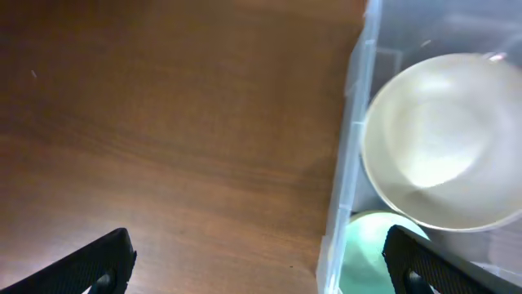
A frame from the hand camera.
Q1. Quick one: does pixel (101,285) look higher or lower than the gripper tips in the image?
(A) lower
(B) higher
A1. A

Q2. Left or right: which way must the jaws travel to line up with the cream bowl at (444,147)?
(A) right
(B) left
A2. A

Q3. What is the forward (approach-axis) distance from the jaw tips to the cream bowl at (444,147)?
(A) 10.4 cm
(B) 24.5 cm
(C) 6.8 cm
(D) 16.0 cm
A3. B

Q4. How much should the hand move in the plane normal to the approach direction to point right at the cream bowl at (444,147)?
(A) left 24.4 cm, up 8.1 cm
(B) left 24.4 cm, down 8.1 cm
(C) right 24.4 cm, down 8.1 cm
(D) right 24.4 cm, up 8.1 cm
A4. C

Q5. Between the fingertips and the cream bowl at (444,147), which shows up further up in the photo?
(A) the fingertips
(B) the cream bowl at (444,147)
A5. B

